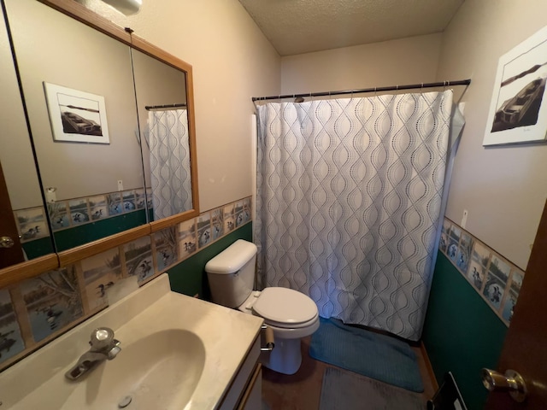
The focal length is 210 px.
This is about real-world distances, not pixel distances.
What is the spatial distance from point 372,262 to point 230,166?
1287mm

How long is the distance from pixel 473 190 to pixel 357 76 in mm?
1434

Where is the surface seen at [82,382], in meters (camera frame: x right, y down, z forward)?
(-0.57, 0.53, 0.64)

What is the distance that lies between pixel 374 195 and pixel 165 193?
135 cm

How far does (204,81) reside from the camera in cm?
116

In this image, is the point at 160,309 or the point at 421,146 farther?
the point at 421,146

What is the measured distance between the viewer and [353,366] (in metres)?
1.51

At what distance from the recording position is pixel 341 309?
6.03 feet

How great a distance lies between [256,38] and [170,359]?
2064 mm

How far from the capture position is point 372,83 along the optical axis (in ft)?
6.40

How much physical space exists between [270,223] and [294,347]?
0.90 meters

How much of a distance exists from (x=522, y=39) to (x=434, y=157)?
0.64 m

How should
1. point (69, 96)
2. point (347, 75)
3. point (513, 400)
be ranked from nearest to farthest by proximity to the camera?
1. point (513, 400)
2. point (69, 96)
3. point (347, 75)

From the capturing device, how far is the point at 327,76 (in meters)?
2.05

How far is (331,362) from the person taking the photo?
60.6 inches

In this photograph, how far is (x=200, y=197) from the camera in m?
1.20

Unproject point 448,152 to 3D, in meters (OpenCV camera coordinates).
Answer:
(1.10, -0.33, 1.35)

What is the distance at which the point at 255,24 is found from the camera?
1.61m

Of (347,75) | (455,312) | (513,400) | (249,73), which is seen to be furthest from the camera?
(347,75)

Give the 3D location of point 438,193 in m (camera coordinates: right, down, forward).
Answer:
(1.06, -0.07, 1.38)

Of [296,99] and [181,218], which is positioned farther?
[296,99]

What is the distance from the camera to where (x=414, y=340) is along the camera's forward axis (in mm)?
1650

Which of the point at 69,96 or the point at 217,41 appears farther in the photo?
the point at 217,41
